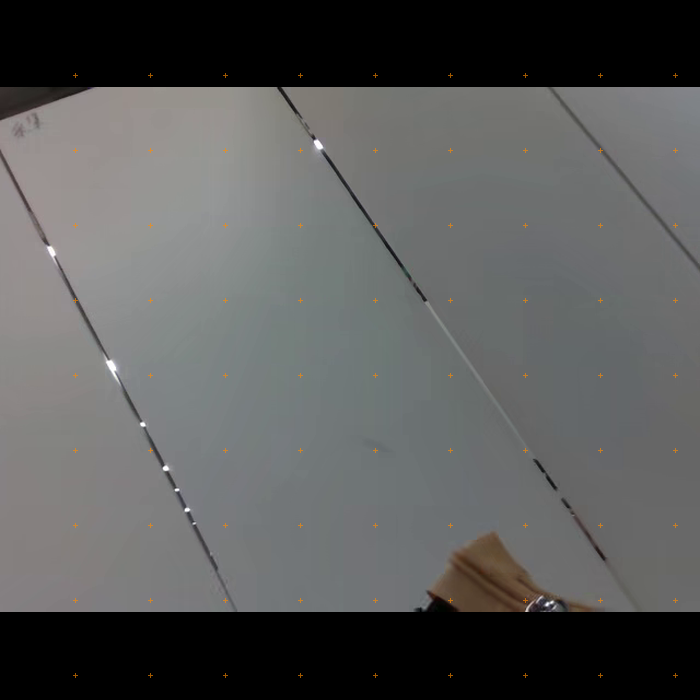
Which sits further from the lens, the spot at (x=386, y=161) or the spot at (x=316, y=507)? spot at (x=386, y=161)
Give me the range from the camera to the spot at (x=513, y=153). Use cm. 91.9
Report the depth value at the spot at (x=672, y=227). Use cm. 88.9
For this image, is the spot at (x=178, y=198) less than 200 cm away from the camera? Yes
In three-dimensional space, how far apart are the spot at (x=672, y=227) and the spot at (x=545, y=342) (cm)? 23.3
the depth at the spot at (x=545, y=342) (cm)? 86.3
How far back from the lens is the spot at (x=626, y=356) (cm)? 85.5
